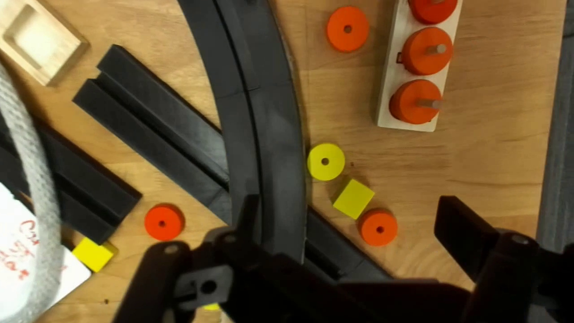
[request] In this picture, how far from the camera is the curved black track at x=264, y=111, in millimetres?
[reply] 268 millimetres.
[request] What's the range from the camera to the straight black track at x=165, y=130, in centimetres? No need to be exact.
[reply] 31 centimetres.
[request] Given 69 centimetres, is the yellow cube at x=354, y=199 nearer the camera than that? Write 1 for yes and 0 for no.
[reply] 1
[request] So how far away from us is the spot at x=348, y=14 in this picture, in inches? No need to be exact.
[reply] 11 inches.
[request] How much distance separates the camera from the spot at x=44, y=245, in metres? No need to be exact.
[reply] 0.33 metres.
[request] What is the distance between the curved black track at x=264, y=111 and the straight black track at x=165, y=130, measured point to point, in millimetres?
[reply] 107 millimetres.
